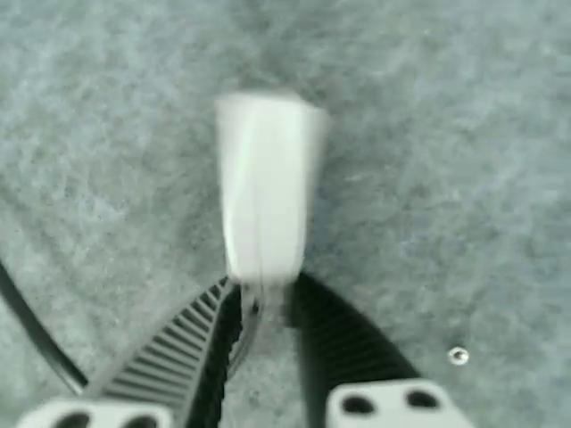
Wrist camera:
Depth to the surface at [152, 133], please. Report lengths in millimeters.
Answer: 133 millimeters
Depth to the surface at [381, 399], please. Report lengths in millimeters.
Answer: 71 millimeters
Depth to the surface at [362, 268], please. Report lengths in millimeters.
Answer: 121 millimeters
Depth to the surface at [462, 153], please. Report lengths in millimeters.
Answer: 115 millimeters
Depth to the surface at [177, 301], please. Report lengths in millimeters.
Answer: 133 millimeters
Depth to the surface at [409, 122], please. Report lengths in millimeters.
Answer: 117 millimeters
